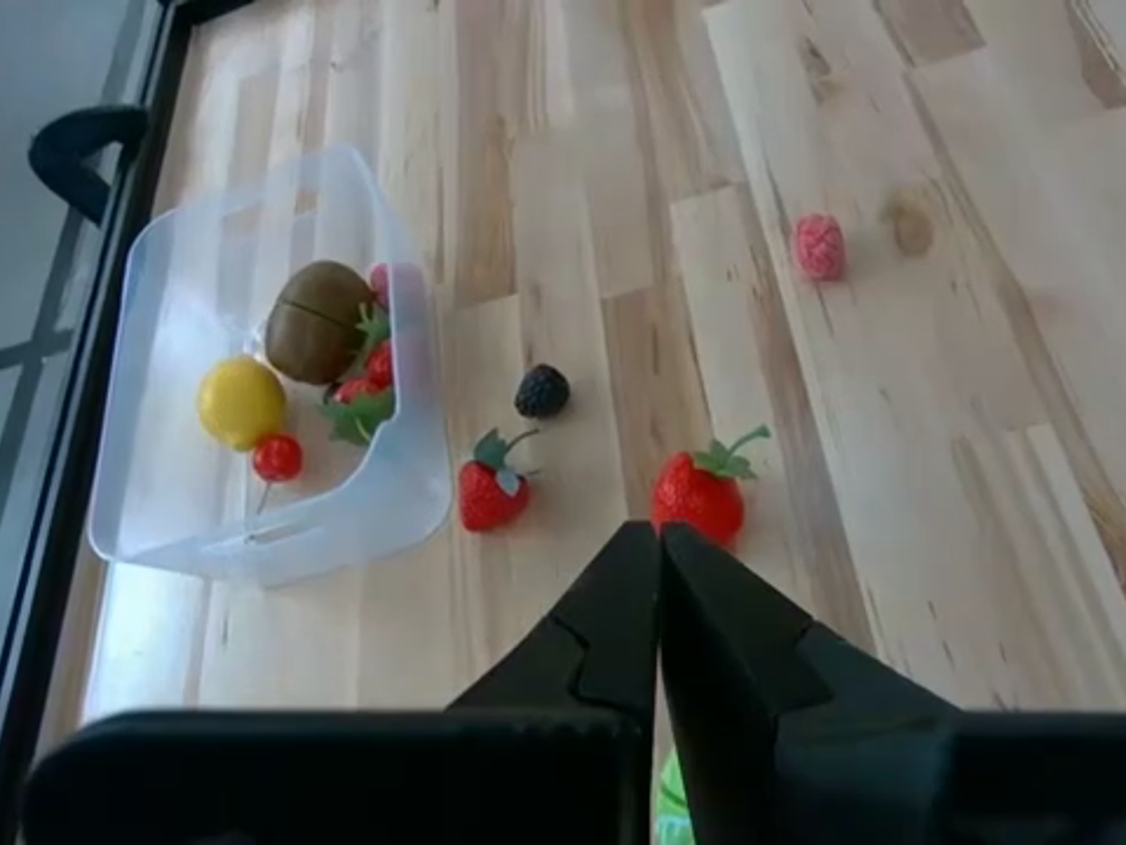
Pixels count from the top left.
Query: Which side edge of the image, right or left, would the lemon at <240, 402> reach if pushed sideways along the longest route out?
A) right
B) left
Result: A
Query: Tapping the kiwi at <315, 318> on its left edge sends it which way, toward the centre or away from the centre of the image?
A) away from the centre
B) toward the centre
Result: B
